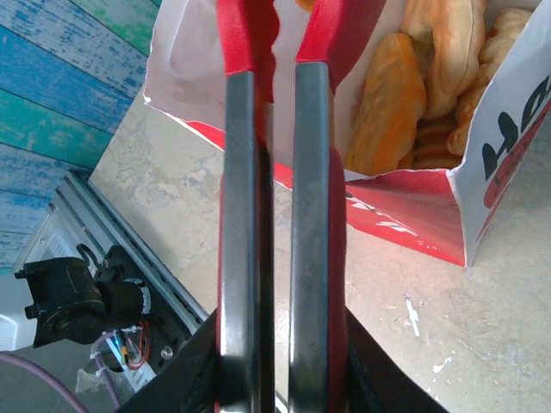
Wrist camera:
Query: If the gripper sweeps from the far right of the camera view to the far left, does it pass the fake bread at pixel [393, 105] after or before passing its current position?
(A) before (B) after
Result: (A) before
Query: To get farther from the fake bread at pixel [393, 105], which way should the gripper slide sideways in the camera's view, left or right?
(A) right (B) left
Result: (B) left
